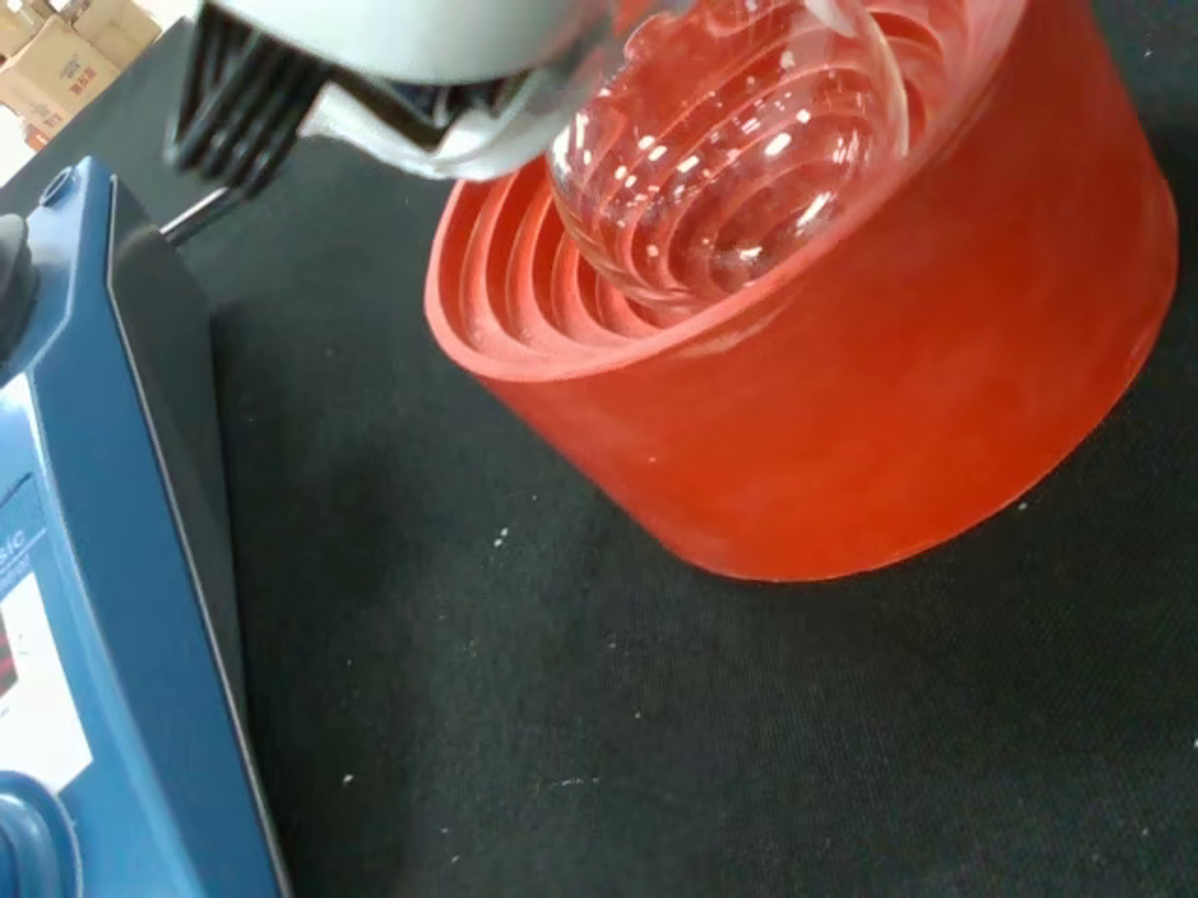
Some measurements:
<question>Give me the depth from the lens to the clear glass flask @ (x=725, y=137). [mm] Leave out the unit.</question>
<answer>152</answer>
